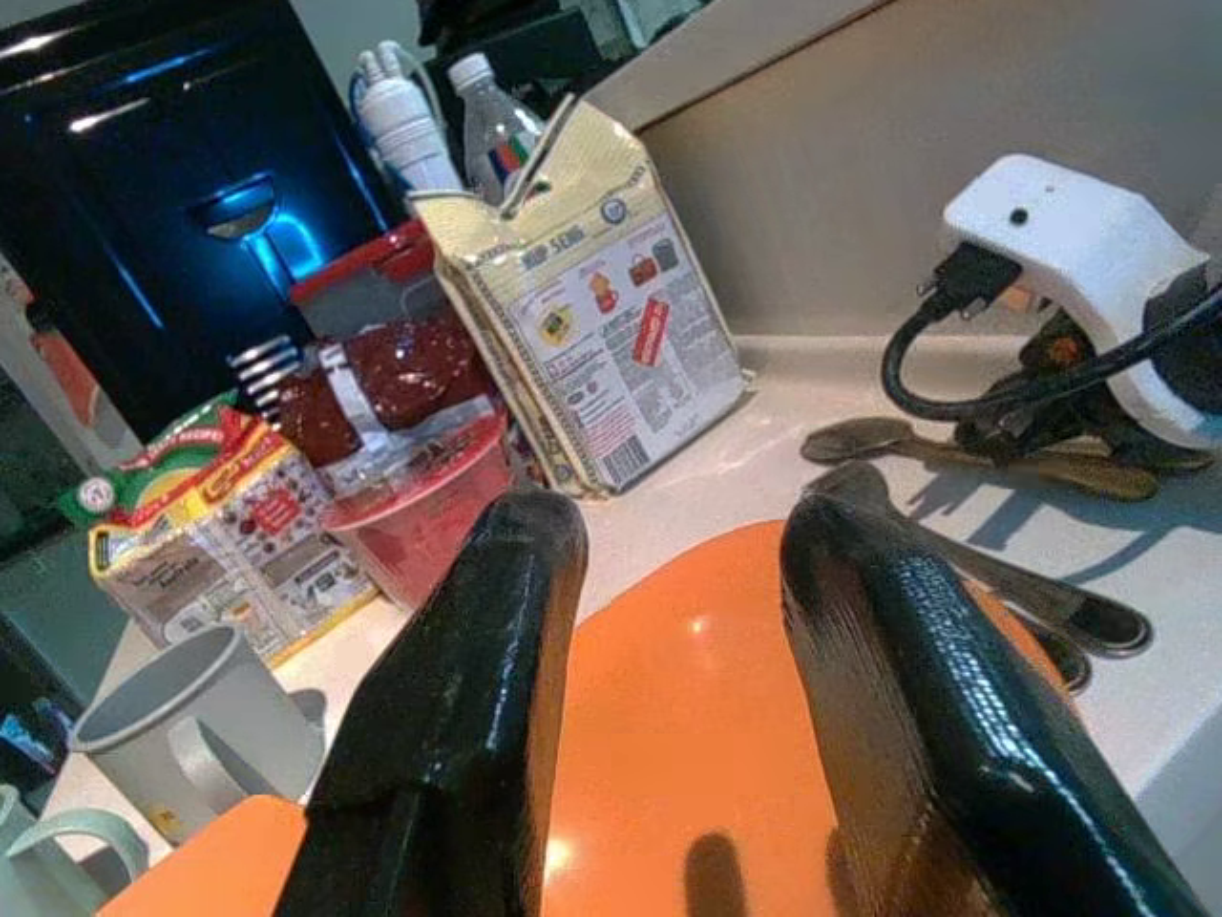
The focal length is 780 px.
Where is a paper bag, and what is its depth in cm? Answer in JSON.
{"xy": [583, 323], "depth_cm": 48.0}
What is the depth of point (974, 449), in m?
0.334
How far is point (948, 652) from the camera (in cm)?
6.4
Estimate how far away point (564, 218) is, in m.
0.478
